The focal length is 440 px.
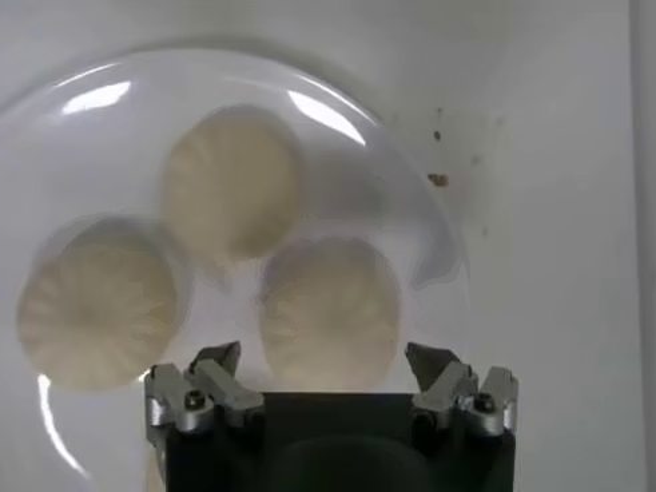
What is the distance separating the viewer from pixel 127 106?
23.6 cm

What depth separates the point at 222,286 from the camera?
0.842 feet

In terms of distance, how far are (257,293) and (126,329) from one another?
3.07 inches

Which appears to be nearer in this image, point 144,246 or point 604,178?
point 144,246

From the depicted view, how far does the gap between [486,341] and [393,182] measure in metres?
0.122

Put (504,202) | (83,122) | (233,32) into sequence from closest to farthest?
(83,122)
(233,32)
(504,202)

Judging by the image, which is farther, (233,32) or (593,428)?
(593,428)

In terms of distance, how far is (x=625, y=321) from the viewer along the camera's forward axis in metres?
0.312

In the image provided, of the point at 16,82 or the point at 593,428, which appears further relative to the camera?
the point at 593,428

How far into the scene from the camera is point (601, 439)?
0.306 m

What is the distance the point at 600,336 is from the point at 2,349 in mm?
375

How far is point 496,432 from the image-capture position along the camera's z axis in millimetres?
146

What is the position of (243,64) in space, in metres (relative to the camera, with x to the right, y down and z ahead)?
(-0.049, -0.105, 0.250)

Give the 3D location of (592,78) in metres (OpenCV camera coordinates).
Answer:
(0.183, -0.116, 0.312)

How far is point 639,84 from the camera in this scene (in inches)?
12.48

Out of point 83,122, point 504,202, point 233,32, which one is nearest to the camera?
point 83,122

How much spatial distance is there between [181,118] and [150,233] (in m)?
0.068

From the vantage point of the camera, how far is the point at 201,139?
25.0cm

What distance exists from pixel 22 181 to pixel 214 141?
10.6cm

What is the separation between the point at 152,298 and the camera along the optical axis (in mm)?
249

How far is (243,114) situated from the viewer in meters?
0.250

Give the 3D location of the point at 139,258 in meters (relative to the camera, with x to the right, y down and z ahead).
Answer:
(-0.109, 0.007, 0.247)

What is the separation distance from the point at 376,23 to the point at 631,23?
0.611ft
